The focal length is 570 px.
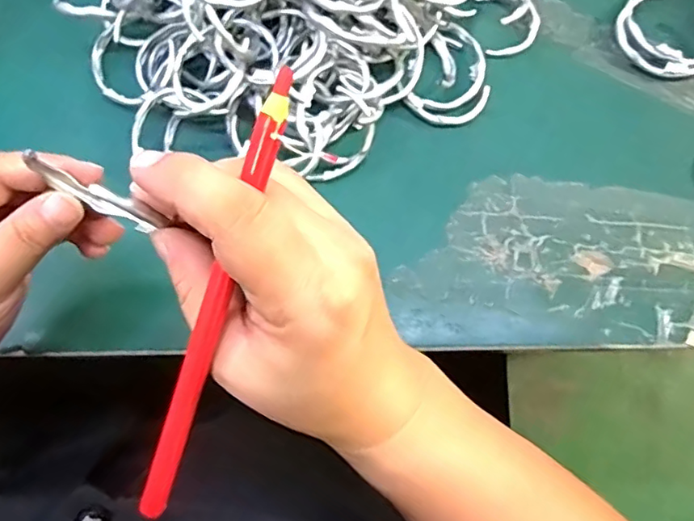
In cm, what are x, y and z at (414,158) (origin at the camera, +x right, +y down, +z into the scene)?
(4.2, -6.5, 35.2)

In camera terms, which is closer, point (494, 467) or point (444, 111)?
point (494, 467)

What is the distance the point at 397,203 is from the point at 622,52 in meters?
0.186

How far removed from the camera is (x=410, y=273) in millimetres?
332

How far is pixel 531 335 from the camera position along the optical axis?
0.325m

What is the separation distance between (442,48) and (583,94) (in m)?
0.096

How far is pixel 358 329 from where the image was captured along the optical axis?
0.178m

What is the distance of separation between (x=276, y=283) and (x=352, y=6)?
0.734ft

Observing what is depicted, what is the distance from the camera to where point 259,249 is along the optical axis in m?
0.160

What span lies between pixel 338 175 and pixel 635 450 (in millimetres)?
918

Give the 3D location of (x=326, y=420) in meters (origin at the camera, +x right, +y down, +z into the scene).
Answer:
(-0.007, 0.055, 0.202)

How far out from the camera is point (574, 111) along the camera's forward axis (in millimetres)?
358

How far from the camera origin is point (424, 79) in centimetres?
36.4

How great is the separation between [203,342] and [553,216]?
0.234 metres

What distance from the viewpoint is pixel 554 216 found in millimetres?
340

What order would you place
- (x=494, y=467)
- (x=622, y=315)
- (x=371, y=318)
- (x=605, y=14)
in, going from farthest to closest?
(x=605, y=14) → (x=622, y=315) → (x=494, y=467) → (x=371, y=318)

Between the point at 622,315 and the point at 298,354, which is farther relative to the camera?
the point at 622,315

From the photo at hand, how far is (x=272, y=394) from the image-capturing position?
0.628 ft

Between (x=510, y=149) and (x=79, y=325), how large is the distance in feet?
0.904

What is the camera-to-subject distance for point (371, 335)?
18.8cm

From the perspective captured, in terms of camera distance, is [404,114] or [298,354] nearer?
[298,354]

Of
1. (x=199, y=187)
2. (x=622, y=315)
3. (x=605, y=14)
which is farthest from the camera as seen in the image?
(x=605, y=14)

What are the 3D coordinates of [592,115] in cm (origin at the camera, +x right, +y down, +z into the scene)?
(15.6, -9.3, 35.6)
